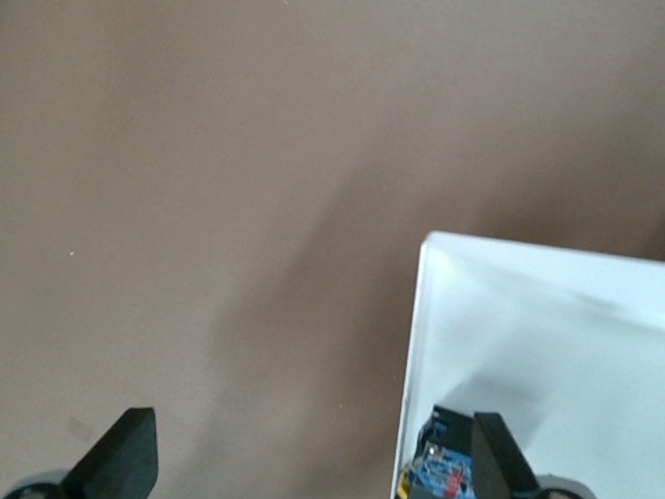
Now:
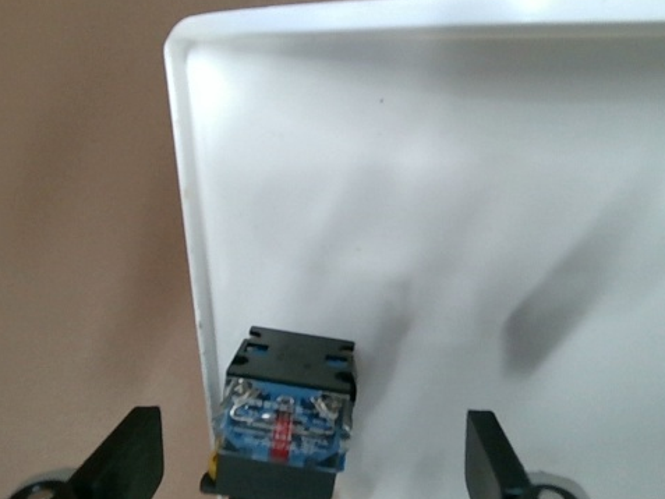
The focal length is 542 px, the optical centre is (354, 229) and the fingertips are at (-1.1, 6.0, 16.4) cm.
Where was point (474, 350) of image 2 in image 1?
[584, 446]
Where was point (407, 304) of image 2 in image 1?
[539, 410]
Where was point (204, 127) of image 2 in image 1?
[434, 287]
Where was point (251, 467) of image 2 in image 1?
[431, 498]
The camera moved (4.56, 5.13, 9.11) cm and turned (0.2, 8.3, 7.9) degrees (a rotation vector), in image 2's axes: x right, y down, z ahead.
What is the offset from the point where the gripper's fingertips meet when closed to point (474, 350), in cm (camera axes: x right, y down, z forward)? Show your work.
Match in image 1: (584, 446)
Lens distortion: small
Corrected for the turn = (584, 446) rotated by (-0.2, -8.3, -7.9) degrees = (522, 410)
Disparity in y = 410 - 350 = 60 px
Pixels from centre = 410 - 229 = 181 px
Depth = (focal length × move down - pixels from centre × move ahead) / disparity = (542 × 5.13 - 181 × 9.11) / 60 = (2780.46 - 1648.91) / 60 = 1131.55 / 60 = 18.9 cm
Right of the camera = (x - centre x) × depth / focal length = (474 - 354) × 18.9 / 542 = 4.2 cm
Down from the camera = (y - centre y) × depth / focal length = (350 - 229) × 18.9 / 542 = 4.2 cm
Offset = (right, down, depth) - fingertips = (4.2, 4.2, 18.9) - (-1.1, 6.0, 16.4) = (5.3, -1.8, 2.5) cm
Between the fingers? no
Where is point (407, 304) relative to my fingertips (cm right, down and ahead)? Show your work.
Match in image 1: (539, 410)
Lens distortion: small
Corrected for the turn = (539, 410) rotated by (-0.2, -8.3, -7.9) degrees = (477, 384)
Disparity in y = 384 - 304 = 80 px
Pixels from centre = 384 - 229 = 155 px
Depth = (focal length × move down - pixels from centre × move ahead) / disparity = (542 × 5.13 - 155 × 9.11) / 80 = (2780.46 - 1412.05) / 80 = 1368.41 / 80 = 17.1 cm
Right of the camera = (x - centre x) × depth / focal length = (407 - 354) × 17.1 / 542 = 1.7 cm
Down from the camera = (y - centre y) × depth / focal length = (304 - 229) × 17.1 / 542 = 2.4 cm
Offset = (right, down, depth) - fingertips = (1.7, 2.4, 17.1) - (-1.1, 6.0, 16.4) = (2.8, -3.6, 0.7) cm
Between the fingers? no
